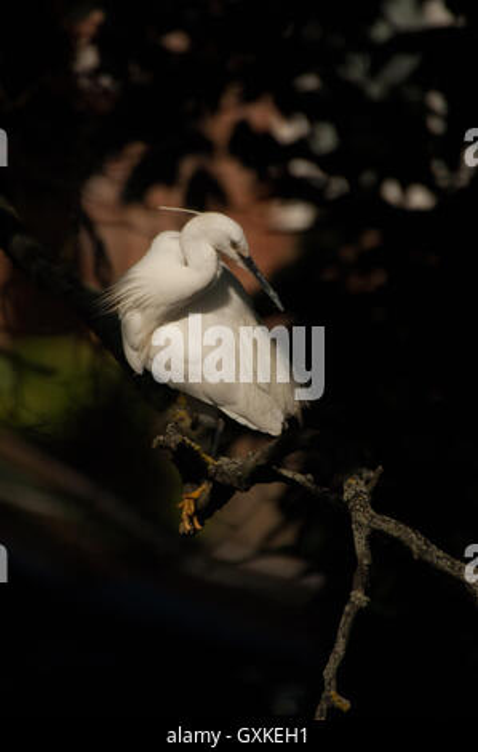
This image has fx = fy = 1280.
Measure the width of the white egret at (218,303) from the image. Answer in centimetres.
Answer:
Approx. 20.1 centimetres
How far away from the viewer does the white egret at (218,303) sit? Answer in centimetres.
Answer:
Approx. 165.7 centimetres
